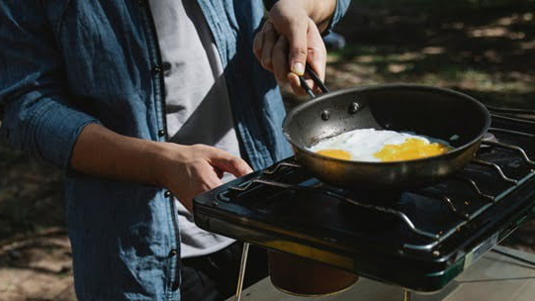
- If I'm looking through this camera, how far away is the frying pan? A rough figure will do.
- About 4 feet
